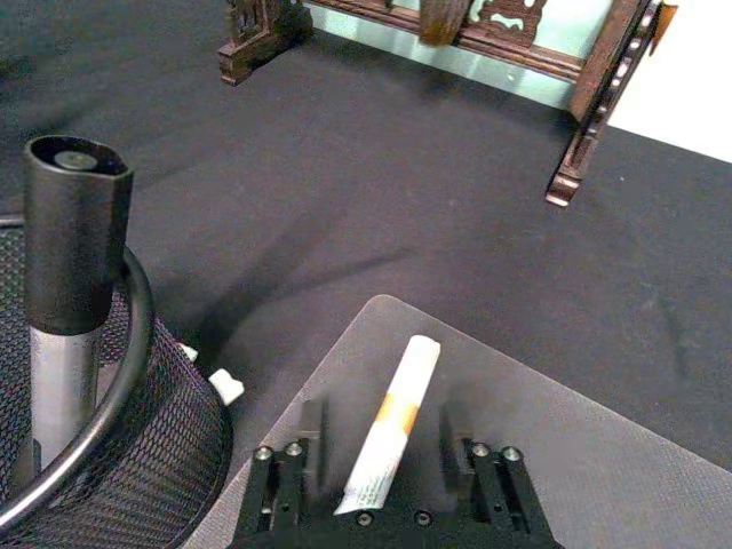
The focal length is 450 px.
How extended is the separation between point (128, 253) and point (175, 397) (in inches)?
1.88

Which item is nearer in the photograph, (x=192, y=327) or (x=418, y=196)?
(x=192, y=327)

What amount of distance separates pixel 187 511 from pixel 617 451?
0.167 metres

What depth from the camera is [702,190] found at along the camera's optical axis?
275mm

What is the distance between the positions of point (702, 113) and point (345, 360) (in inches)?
10.77

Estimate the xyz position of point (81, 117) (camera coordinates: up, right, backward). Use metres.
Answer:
(0.111, -0.198, -0.313)

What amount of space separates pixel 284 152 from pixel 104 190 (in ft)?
0.689

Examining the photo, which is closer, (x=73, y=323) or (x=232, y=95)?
(x=73, y=323)

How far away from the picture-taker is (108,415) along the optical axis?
98 mm

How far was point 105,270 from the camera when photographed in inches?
4.17

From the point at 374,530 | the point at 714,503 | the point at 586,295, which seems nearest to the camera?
the point at 374,530

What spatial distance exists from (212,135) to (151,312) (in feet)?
0.727

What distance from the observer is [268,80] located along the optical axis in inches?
13.49

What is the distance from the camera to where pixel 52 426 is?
0.129 metres

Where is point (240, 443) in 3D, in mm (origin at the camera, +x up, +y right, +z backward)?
(-69, -50, -184)

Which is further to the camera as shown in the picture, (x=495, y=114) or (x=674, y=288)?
(x=495, y=114)

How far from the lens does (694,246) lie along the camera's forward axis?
0.248m

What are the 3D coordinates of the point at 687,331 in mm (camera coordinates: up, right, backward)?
(-27, 158, -217)

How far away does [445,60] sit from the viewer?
13.76 inches

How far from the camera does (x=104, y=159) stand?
3.93 inches

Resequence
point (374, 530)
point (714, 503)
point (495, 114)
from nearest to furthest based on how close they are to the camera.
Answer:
point (374, 530) → point (714, 503) → point (495, 114)

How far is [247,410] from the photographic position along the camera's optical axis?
0.629 feet

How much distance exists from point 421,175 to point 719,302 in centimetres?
17.2
